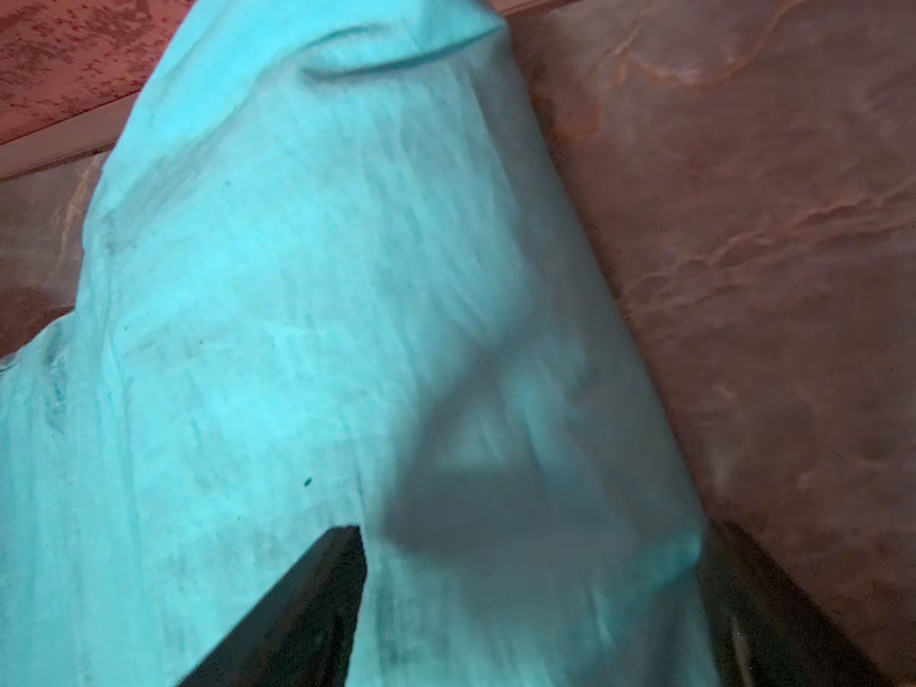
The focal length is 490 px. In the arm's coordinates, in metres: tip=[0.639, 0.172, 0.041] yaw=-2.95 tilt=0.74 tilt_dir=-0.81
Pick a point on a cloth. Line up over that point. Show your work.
Cloth: at (343, 343)
Going straight down, the gripper lands at: (568, 525)
Error right in the picture ~ -0.038 m
Error up in the picture ~ 0.038 m
Picture right, in the arm's axes = (cos(yaw), sin(yaw)) = (cos(-2.95), sin(-2.95)) = (-0.982, -0.190)
Picture up, in the arm's axes = (-sin(yaw), cos(yaw)) = (0.190, -0.982)
Move = error right * picture right + error up * picture up = -0.038 * (-0.982, -0.190) + 0.038 * (0.190, -0.982) = (0.045, -0.030) m
Goal = tip + move = (0.639, 0.172) + (0.045, -0.030) = (0.684, 0.142) m
Distance to move = sqrt(0.045**2 + (-0.030)**2) = 0.054 m
Lined up to begin with (within 0.02 m)? 0.054 >= 0.02, so no
